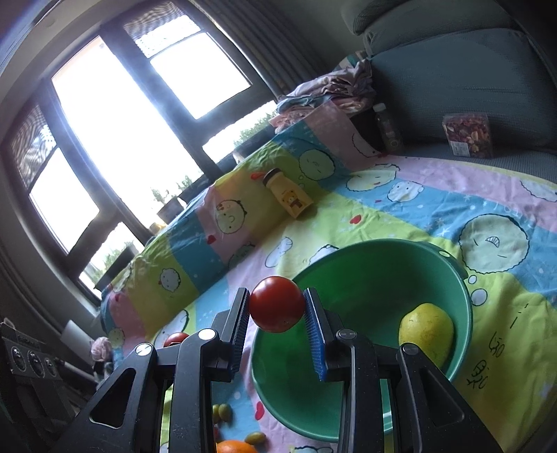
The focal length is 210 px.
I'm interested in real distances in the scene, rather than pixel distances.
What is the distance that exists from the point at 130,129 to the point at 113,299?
0.995 metres

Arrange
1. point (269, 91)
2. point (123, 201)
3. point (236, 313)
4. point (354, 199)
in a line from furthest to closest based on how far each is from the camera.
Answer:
1. point (269, 91)
2. point (123, 201)
3. point (354, 199)
4. point (236, 313)

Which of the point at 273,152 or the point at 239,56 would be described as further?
the point at 239,56

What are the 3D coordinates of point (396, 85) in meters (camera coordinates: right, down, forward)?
(0.363, -0.465, 0.454)

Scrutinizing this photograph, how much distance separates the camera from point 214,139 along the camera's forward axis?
3.847ft

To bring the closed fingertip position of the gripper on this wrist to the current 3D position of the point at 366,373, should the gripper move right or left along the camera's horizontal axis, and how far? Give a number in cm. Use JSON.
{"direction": "right", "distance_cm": 2.8}

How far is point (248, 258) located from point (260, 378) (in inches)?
14.91

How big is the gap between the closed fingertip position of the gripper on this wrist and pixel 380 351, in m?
0.071

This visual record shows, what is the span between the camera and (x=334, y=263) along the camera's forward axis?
24.7 cm

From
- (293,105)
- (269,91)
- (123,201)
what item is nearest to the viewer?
(293,105)

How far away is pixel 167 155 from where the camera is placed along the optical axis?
1.121 m

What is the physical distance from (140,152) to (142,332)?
1.036m

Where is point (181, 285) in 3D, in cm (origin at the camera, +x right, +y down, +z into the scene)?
(-28.7, 14.1, 59.3)

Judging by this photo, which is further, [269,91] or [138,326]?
[269,91]

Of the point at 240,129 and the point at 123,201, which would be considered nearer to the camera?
the point at 123,201

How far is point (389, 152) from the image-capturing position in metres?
0.560

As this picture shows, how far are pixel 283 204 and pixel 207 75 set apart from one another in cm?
115.9

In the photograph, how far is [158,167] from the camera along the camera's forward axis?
3.712ft

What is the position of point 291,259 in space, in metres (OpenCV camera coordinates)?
(0.027, 0.040, 0.415)

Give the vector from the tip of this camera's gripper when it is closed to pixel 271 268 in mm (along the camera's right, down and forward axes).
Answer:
(-13, 26, 312)

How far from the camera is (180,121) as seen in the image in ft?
3.312

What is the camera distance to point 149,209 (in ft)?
3.912

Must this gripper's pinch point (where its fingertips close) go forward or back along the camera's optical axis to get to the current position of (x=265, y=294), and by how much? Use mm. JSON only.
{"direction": "back", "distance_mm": 23}

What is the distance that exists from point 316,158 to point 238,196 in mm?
257

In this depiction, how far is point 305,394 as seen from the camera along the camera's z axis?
0.603ft

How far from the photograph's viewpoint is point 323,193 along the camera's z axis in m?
0.579

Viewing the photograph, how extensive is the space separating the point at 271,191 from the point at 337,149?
24.9cm
